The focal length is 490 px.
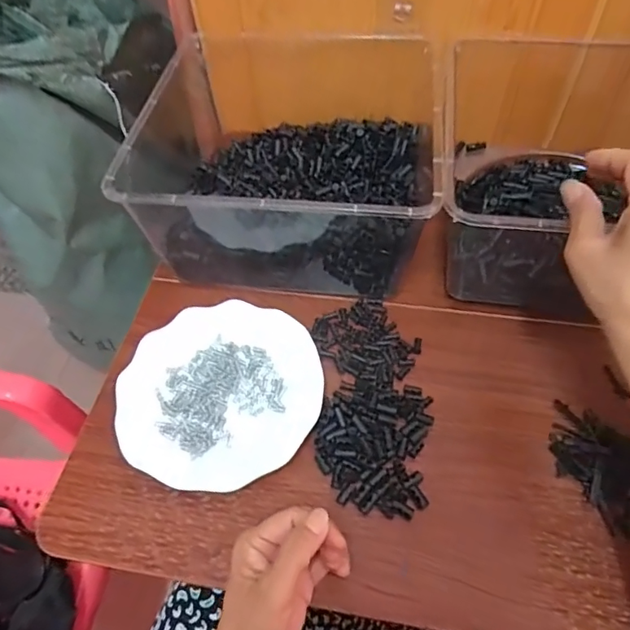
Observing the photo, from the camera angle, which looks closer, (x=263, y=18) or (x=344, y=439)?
(x=344, y=439)

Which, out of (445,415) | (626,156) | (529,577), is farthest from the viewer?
(445,415)

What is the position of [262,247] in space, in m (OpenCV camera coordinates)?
(-0.058, -0.075, 0.542)

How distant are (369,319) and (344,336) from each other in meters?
0.03

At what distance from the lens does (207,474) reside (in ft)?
1.37

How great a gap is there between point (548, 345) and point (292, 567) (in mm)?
324

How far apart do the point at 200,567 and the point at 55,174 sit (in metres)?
0.56

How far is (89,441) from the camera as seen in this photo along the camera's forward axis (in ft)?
1.48

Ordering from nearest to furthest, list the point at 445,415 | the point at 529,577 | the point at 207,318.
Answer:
the point at 529,577, the point at 445,415, the point at 207,318

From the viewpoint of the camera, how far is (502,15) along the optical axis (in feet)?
1.77

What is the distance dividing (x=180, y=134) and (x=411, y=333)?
0.64 m

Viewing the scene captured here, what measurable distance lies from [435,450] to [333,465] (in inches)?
3.58

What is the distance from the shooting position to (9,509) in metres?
0.64

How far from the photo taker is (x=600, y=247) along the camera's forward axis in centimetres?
32.2

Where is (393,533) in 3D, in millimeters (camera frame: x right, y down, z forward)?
(63, 176, 395)

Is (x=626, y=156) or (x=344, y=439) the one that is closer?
(x=626, y=156)

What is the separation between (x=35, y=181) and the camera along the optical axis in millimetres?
681

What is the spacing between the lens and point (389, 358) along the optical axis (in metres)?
0.48

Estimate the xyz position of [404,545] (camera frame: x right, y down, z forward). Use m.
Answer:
(0.071, 0.184, 0.390)

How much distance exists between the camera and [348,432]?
0.43 m

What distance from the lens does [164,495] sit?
1.405 ft

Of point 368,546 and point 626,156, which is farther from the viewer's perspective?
point 368,546

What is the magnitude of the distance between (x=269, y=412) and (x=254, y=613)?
175 mm
